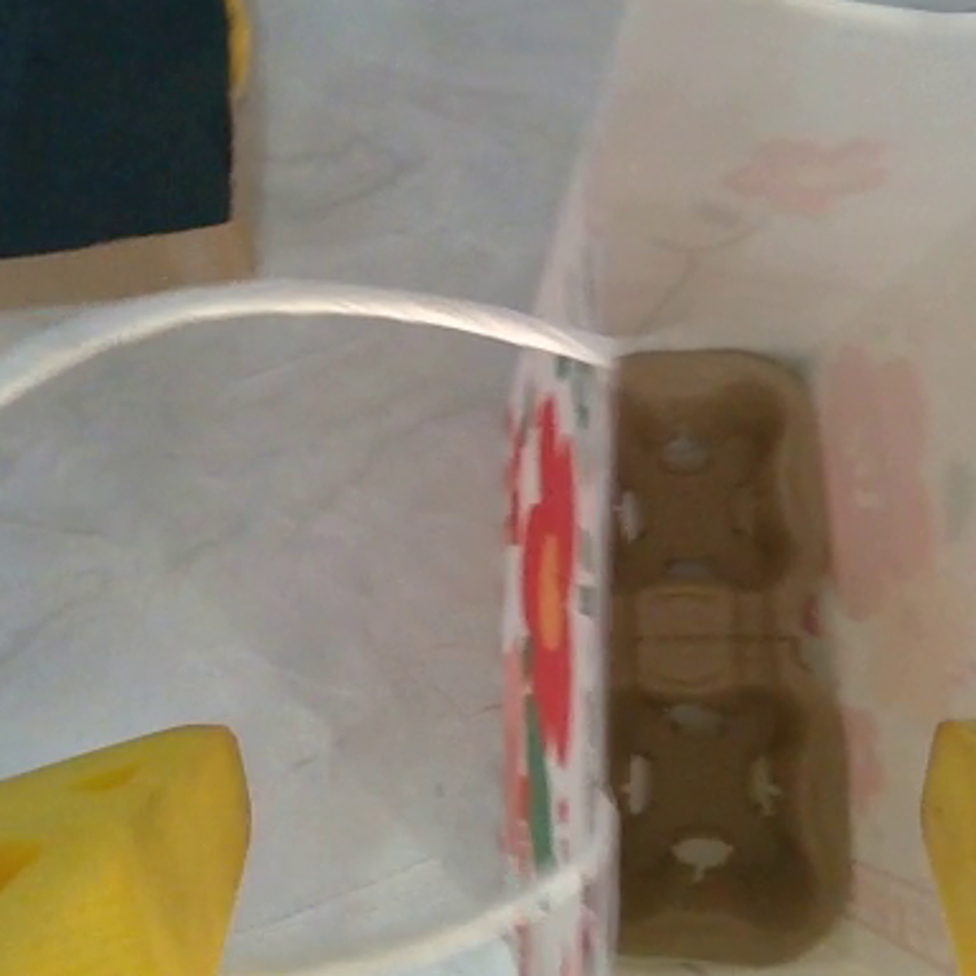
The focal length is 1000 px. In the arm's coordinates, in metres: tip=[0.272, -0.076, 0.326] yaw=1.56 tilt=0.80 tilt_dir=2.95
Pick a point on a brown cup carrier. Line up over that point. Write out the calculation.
Brown cup carrier: at (728, 733)
Where the gripper would land: (430, 749)
Gap right in the picture: about 0.111 m
Gap up in the picture: about 0.005 m
Picture right, in the arm's axes = (cos(yaw), sin(yaw)) = (cos(1.56), sin(1.56)) = (0.011, 1.000)
Picture up, in the arm's axes = (-sin(yaw), cos(yaw)) = (-1.000, 0.011)
Move = gap right * picture right + gap up * picture up = 0.111 * (0.011, 1.000) + 0.005 * (-1.000, 0.011) = (-0.004, 0.111) m
Target = tip + move = (0.272, -0.076) + (-0.004, 0.111) = (0.268, 0.035) m
Length of the move = sqrt((-0.004)^2 + 0.111^2) = 0.111 m
Lined up before moving (within 0.02 m)? 0.111 >= 0.02, so no
